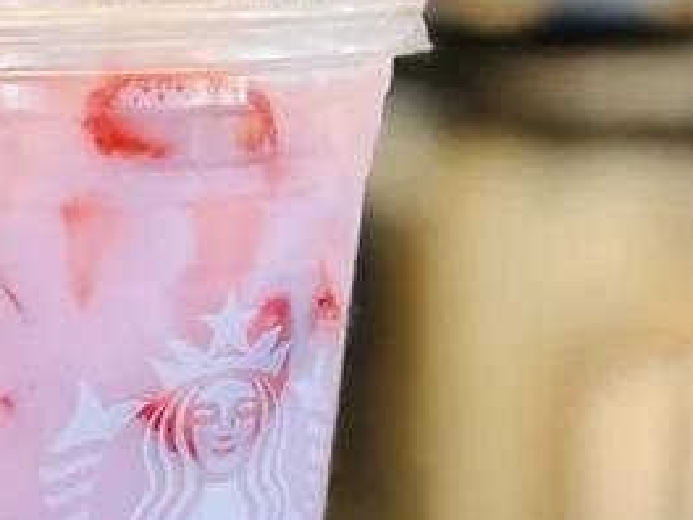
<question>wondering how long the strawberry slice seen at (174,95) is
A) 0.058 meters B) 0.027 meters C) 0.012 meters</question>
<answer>B) 0.027 meters</answer>
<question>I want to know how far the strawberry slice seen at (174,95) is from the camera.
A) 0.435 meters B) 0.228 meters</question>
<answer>A) 0.435 meters</answer>
